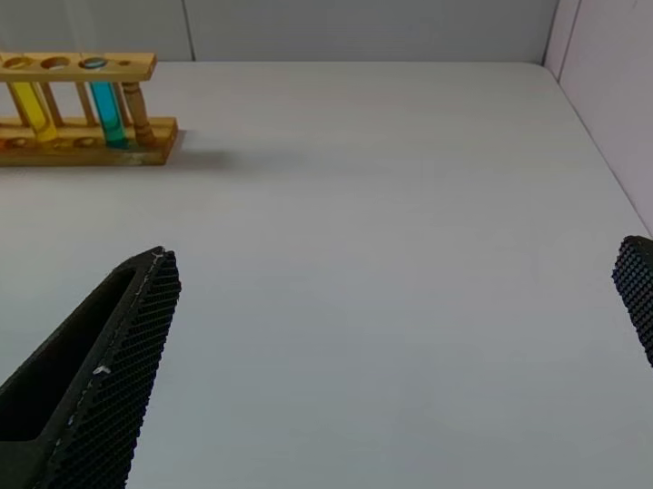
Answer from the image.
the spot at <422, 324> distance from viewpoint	0.376 m
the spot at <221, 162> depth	0.546 m
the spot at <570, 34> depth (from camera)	0.671 m
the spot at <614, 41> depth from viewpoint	0.561 m
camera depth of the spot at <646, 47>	0.502 m
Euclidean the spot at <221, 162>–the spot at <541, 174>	0.291 m
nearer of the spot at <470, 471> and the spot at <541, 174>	the spot at <470, 471>
